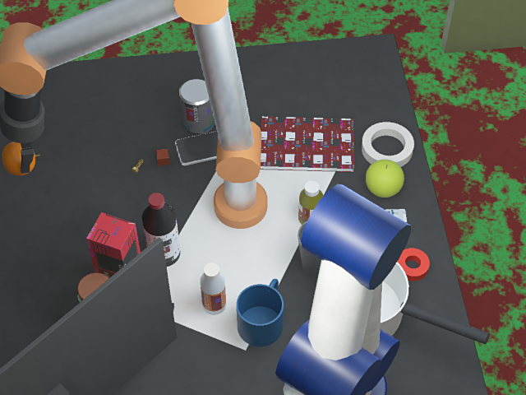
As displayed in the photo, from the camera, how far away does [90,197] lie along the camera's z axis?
2.220 m

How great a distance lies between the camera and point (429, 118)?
3430 mm

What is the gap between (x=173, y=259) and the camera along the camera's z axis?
2.110 meters

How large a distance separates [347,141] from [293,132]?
0.120 m

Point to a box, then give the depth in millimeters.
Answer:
[112, 243], 1923 millimeters

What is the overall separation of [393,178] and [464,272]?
1017mm

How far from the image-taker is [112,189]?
7.319 ft

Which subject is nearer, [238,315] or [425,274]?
[238,315]

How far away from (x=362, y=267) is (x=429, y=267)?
2.522 ft

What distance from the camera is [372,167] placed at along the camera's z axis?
2.183 m

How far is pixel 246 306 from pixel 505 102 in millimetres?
1745

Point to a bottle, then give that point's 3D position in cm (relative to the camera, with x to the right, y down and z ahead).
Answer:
(308, 200), at (9.3, 0.6, 210.4)

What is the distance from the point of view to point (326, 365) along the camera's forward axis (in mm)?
1446

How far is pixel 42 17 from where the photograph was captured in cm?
370.0

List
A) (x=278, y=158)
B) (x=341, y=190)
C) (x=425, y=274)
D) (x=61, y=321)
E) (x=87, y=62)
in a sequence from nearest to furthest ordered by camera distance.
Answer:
(x=341, y=190) < (x=61, y=321) < (x=425, y=274) < (x=278, y=158) < (x=87, y=62)

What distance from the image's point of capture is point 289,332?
2032 mm

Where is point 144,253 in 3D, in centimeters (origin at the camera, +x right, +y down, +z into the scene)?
(-18.7, 8.9, 162.8)

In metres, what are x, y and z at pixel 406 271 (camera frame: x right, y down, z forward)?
(0.289, 0.150, 2.089)

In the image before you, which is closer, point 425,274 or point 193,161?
point 425,274
